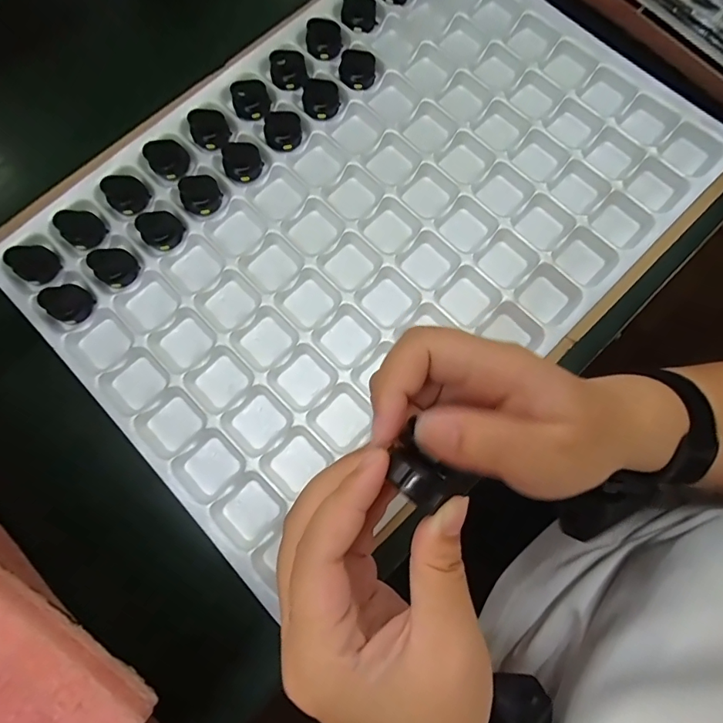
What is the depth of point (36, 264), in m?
0.339
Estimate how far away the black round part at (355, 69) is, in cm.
39.0
